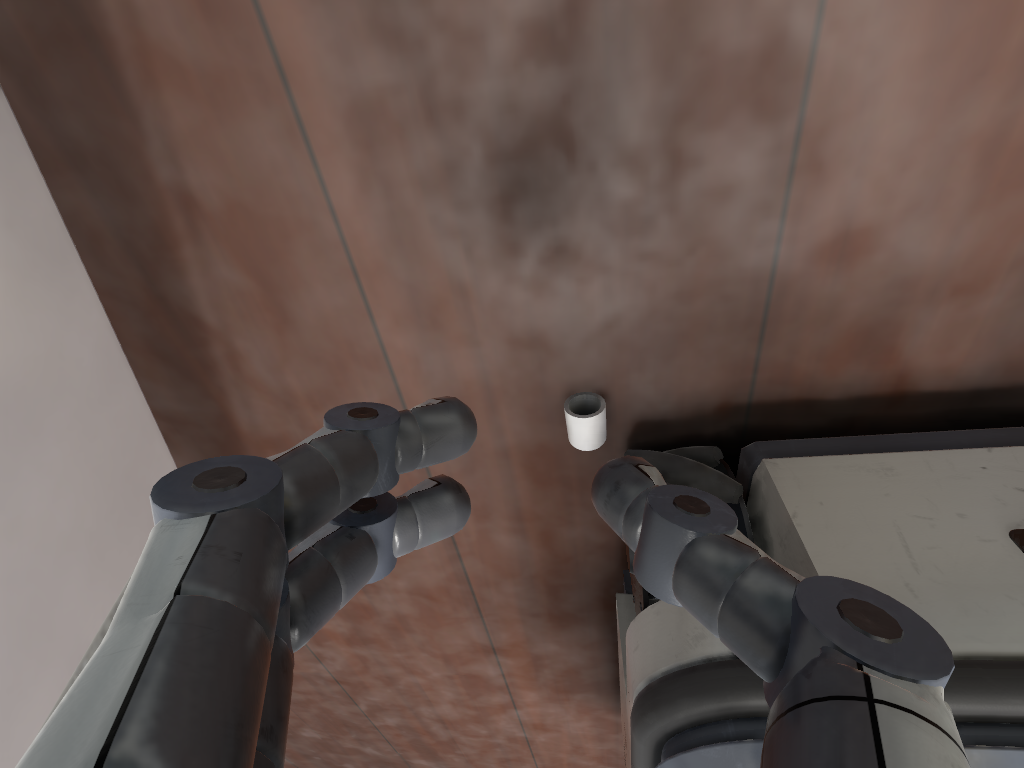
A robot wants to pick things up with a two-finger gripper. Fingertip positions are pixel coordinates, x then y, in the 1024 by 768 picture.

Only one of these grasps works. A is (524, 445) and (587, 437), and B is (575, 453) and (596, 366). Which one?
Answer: B

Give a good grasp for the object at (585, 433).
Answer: [[551, 416], [619, 411]]

